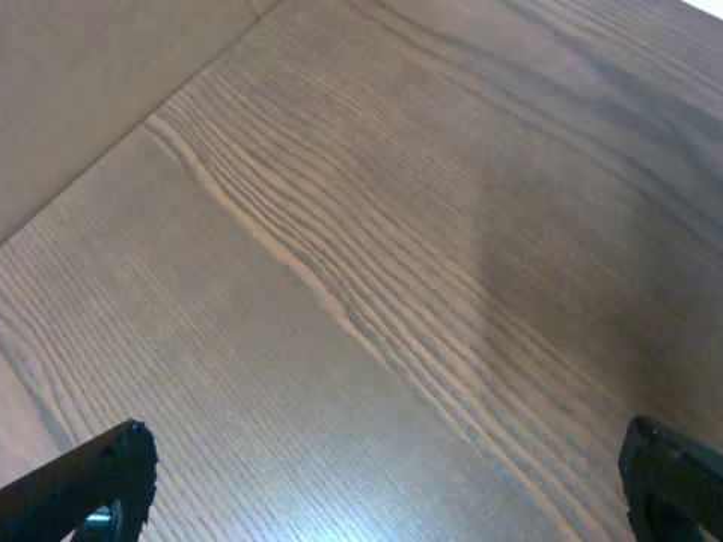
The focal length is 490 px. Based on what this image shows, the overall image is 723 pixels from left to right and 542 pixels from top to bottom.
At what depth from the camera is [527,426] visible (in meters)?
0.281

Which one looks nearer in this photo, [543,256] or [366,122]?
[543,256]

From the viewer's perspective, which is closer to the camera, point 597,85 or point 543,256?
point 543,256

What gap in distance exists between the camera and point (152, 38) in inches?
15.34

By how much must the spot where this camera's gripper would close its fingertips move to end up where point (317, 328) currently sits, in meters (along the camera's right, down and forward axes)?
(-0.031, 0.004, 0.231)

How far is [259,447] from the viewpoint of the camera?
1.006 feet

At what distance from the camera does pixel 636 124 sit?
33.2 cm

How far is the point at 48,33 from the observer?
1.121ft

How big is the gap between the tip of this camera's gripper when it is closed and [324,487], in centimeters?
21.9

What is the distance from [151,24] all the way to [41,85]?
0.092 m

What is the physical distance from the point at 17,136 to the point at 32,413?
0.662ft

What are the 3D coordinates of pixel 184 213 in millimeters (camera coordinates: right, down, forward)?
(-135, -44, 378)

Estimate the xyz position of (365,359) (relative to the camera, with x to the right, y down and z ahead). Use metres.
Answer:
(0.003, 0.056, 0.313)

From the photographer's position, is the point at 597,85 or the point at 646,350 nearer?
the point at 646,350

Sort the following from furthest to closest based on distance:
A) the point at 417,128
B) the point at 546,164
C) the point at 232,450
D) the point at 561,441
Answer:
the point at 417,128
the point at 546,164
the point at 232,450
the point at 561,441

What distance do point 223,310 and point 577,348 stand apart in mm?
233

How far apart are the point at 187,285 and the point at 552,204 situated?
261mm

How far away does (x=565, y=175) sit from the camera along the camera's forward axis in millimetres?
329

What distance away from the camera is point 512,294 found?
30.8 cm

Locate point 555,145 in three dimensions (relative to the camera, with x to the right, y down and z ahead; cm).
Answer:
(13.6, -8.8, 33.8)

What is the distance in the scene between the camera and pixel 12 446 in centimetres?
34.0

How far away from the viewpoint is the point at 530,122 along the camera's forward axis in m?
0.348

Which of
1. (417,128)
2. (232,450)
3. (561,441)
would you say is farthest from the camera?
(417,128)

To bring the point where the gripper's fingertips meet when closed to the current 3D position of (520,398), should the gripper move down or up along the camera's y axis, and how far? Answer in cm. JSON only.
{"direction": "down", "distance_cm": 4.2}

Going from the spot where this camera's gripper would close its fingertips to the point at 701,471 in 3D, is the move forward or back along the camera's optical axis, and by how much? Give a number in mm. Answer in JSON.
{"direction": "back", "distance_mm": 27}

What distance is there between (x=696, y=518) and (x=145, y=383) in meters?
0.335

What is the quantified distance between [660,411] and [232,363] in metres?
0.263
